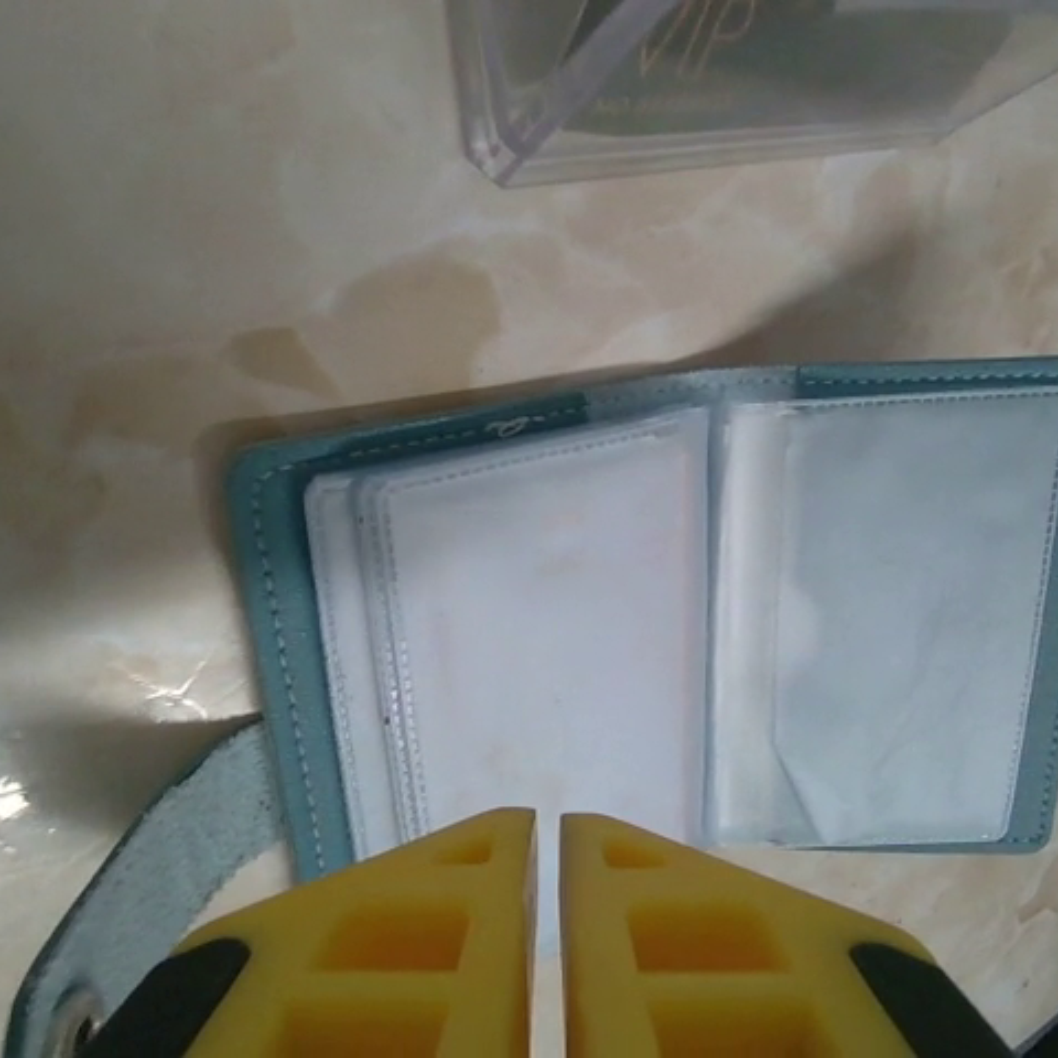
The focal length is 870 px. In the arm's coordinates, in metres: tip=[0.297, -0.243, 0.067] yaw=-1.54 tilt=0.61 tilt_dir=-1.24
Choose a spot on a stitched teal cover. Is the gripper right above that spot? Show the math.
Stitched teal cover: pixel (272, 474)
Spot straight below the gripper: (390, 700)
Error right in the picture ≈ -0.013 m
Error up in the picture ≈ 0.033 m
Picture right, in the arm's axes = (cos(yaw), sin(yaw)) = (cos(-1.54), sin(-1.54)) = (0.031, -1.000)
Picture up, in the arm's axes = (-sin(yaw), cos(yaw)) = (1.000, 0.031)
Move = error right × picture right + error up × picture up = -0.013 × (0.031, -1.000) + 0.033 × (1.000, 0.031) = (0.033, 0.014) m
New position = tip + move = (0.297, -0.243) + (0.033, 0.014) = (0.330, -0.229) m
Length of the move = √(0.033² + 0.014²) = 0.036 m
Lined up (within 0.02 m)? 0.036 ≥ 0.02, so no
